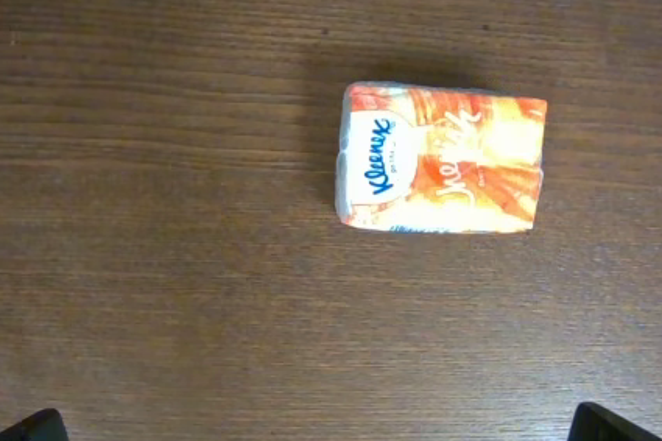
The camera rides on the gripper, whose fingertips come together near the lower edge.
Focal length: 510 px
the orange Kleenex tissue pack horizontal offset from tool tip - 44 millimetres right.
axial distance tip to the orange Kleenex tissue pack - 114 millimetres.
wrist image vertical delta from the tool axis to the orange Kleenex tissue pack - 23 millimetres up.
